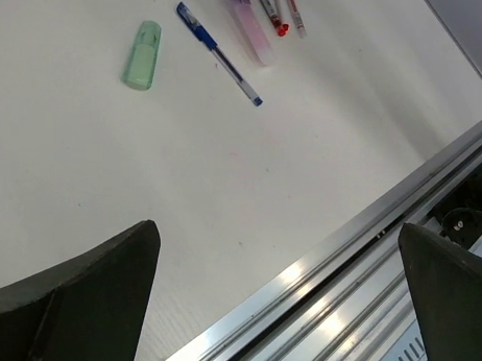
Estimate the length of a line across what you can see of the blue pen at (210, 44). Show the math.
Physical size ≈ 14.7 cm
Edge pixels: (177, 5), (260, 104)
Size in pixels = √((260 − 177)² + (104 − 5)²) = 129 px
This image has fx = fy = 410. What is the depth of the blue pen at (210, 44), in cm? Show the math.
Depth = focal length × physical size ÷ size in pixels = 410 × 14.7 ÷ 129 = 46.7 cm
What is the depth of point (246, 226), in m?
0.404
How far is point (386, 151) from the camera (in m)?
0.540
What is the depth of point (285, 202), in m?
0.436
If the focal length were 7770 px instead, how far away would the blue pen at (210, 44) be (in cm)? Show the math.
Depth = focal length × physical size ÷ size in pixels = 7770 × 14.7 ÷ 129 = 885.4 cm
